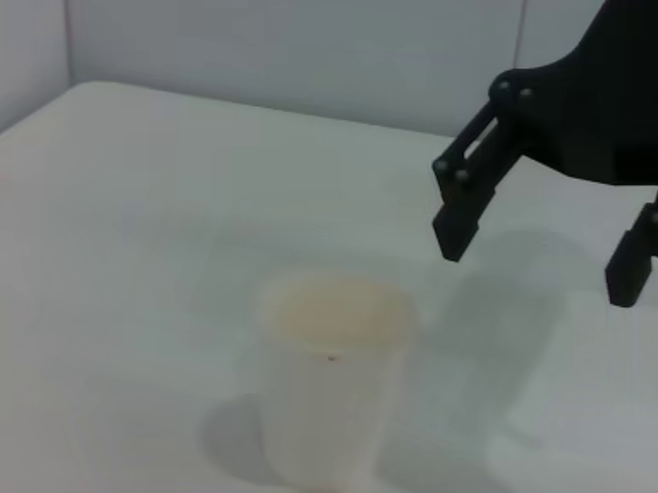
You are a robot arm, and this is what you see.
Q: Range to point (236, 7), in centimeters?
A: Its depth is about 87.6cm.
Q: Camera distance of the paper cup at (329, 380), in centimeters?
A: It's 42.5cm away.
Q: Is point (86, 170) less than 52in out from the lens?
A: Yep
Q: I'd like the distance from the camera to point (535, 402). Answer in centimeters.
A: The depth is 54.4cm.
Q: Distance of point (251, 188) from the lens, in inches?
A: Close to 29.8in.
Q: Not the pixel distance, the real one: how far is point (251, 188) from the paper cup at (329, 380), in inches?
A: About 13.8in, straight-line.
